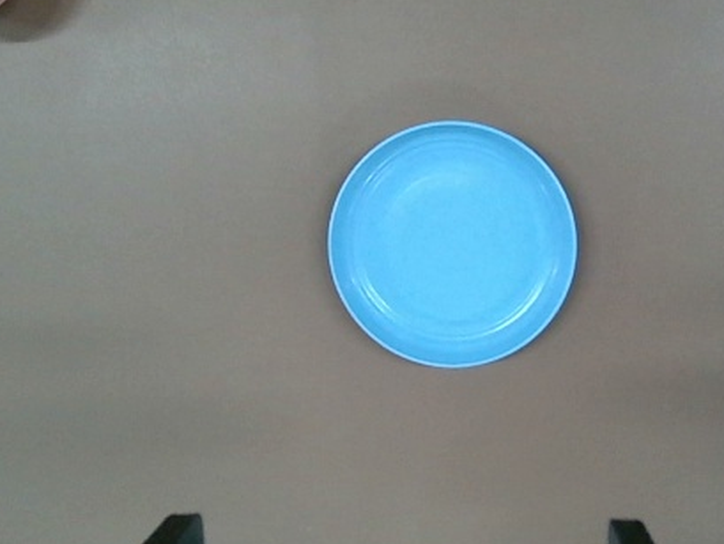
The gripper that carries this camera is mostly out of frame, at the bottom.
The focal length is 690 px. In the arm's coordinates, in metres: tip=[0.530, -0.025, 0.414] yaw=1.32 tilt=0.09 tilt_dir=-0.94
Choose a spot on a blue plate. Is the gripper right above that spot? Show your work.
Blue plate: pixel (450, 234)
Going straight down, the gripper lands at: (469, 264)
Offset right in the picture: about -0.015 m
Offset up in the picture: about 0.025 m
Picture right, in the arm's axes = (cos(yaw), sin(yaw)) = (cos(1.32), sin(1.32)) = (0.248, 0.969)
Picture up, in the arm's axes = (-sin(yaw), cos(yaw)) = (-0.969, 0.248)
Move = offset right * picture right + offset up * picture up = -0.015 * (0.248, 0.969) + 0.025 * (-0.969, 0.248) = (-0.028, -0.008) m
New position = tip + move = (0.530, -0.025) + (-0.028, -0.008) = (0.502, -0.033) m
Length of the move = sqrt((-0.028)^2 + (-0.008)^2) = 0.029 m
Lined up (within 0.02 m)? 0.029 >= 0.02, so no
